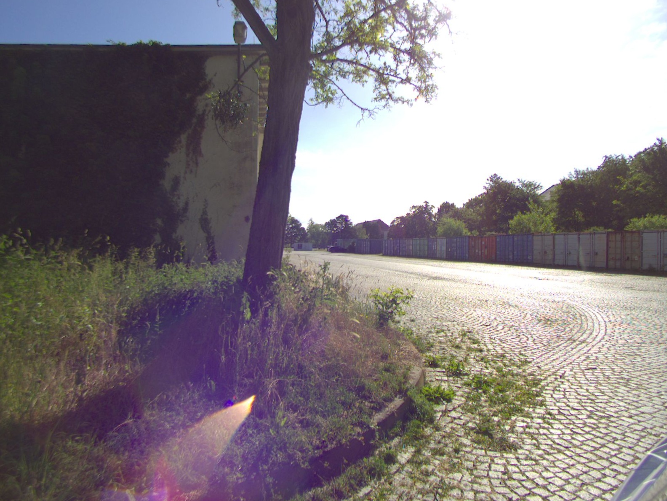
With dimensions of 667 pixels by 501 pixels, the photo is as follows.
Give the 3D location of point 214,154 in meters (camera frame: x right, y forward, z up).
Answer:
(-2.69, 9.39, 2.07)

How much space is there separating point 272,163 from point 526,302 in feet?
29.0

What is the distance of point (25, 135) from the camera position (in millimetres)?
8473

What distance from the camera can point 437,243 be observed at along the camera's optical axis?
53.0m

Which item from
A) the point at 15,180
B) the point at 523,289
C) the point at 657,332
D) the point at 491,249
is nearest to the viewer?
the point at 657,332

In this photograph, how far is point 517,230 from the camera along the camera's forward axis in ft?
148

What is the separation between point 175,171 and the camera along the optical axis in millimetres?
9196

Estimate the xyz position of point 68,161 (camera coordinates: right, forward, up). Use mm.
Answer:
(-5613, 8709, 1806)

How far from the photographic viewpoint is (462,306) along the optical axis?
10.2m

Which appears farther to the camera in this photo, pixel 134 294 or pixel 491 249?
pixel 491 249

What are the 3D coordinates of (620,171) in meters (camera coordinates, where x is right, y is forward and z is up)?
(35.86, 52.89, 9.46)

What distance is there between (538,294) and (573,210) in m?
50.9

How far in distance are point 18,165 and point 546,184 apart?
78.9 metres

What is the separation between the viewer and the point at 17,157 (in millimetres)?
8457

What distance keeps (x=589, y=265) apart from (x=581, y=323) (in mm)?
25120

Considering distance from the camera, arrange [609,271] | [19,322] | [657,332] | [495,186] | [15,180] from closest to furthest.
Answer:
[19,322] < [657,332] < [15,180] < [609,271] < [495,186]

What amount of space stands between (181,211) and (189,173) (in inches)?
33.2

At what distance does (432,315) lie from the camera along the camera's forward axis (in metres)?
9.04

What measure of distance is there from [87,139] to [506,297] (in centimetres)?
1134

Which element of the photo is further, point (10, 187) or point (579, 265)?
point (579, 265)

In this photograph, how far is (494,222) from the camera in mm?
70818

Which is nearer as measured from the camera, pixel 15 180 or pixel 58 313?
pixel 58 313

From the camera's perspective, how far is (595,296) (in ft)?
42.3
